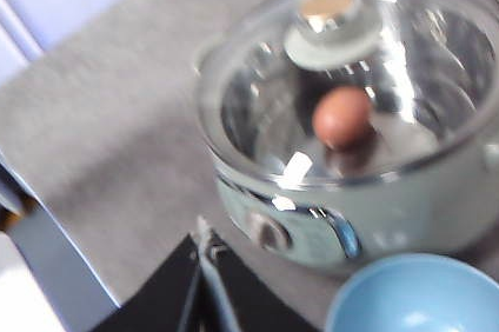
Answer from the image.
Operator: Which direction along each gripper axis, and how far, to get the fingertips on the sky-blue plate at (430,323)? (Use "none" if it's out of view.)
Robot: right: 16.0 centimetres, down: 18.2 centimetres, forward: 18.9 centimetres
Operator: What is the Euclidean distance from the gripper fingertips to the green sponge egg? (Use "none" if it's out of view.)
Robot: none
